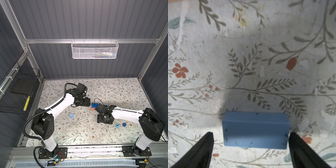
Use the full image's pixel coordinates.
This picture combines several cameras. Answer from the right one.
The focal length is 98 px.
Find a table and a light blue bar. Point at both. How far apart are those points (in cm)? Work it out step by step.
Table: at (252, 64), depth ≈ 8.7 cm
Light blue bar: at (254, 129), depth ≈ 8.8 cm
Difference across the image ≈ 5.5 cm
Depth difference = 8.8 − 8.7 = 0.1 cm
Straight-line distance = √(difference across the image² + depth difference²) = √(5.5² + 0.1²) = 5.5 cm
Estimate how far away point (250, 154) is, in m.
0.117
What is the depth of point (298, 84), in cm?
8.9
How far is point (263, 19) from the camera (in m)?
0.076
